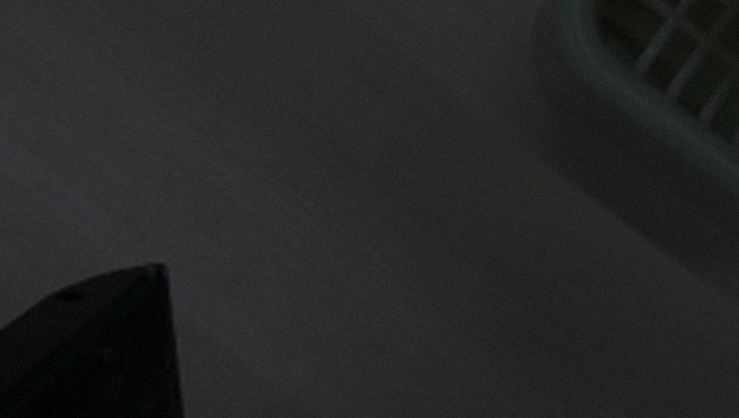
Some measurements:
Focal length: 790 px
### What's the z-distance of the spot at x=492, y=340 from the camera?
roughly 18.7 centimeters

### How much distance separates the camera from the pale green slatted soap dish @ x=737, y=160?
roughly 14.7 centimeters

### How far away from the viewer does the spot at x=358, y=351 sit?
roughly 19.3 centimeters

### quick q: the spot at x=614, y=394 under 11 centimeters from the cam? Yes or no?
no

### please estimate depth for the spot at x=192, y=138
roughly 20.0 centimeters

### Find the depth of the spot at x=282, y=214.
roughly 19.6 centimeters

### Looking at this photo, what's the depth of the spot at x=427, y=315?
roughly 19.0 centimeters

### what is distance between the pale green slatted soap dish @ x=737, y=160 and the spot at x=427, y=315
roughly 8.1 centimeters

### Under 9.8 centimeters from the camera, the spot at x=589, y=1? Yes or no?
no

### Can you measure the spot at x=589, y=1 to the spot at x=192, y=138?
roughly 10.0 centimeters

